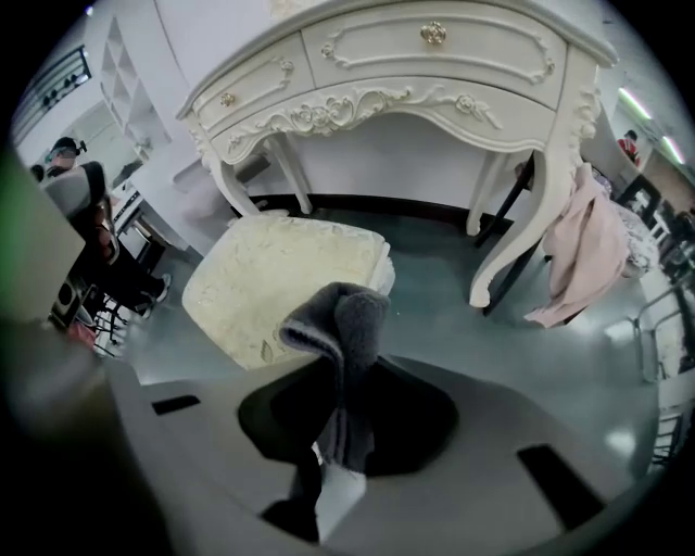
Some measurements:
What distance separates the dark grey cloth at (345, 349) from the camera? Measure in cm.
8.6 centimeters
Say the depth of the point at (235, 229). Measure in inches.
11.7 inches
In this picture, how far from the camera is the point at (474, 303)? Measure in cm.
51.8 centimeters
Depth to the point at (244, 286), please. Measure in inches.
8.3 inches
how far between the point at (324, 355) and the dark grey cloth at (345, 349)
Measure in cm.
1.2 centimeters
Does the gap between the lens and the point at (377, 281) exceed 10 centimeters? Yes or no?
yes
